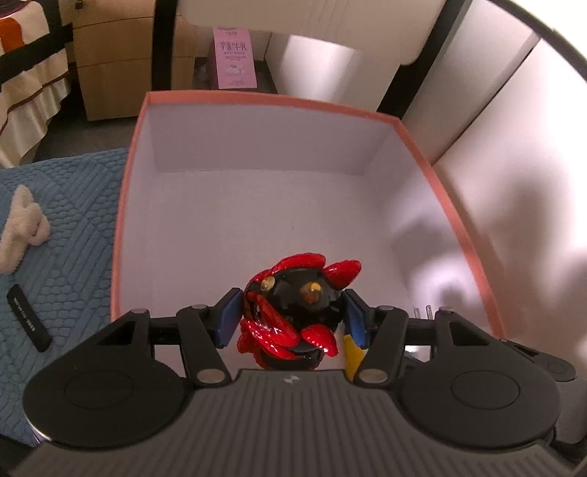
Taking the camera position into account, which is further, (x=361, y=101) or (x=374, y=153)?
(x=361, y=101)

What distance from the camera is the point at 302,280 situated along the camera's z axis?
130mm

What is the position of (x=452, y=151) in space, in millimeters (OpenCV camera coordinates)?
(222, -107, 329)

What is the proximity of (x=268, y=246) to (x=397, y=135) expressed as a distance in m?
0.231

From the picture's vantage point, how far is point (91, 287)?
0.766 feet

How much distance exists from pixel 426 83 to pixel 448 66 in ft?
0.156

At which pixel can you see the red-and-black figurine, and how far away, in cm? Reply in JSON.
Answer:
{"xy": [296, 311], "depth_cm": 12.3}

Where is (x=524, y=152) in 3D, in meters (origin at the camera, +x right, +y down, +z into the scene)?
(0.273, -0.089, 0.229)

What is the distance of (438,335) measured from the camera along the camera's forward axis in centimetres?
7.5

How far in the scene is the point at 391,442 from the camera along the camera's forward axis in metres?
0.038

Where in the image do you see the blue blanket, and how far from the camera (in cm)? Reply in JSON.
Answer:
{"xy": [73, 227], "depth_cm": 25.6}

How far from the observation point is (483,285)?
24.9cm

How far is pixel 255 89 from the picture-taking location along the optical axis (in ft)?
3.487

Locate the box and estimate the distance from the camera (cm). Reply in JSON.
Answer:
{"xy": [311, 100], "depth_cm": 31.4}

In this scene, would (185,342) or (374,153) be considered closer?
(185,342)

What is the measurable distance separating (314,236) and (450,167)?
0.714ft

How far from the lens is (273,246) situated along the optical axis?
32.5 cm

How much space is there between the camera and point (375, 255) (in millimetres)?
366

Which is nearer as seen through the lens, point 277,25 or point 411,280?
point 277,25

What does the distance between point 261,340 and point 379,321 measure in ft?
0.189
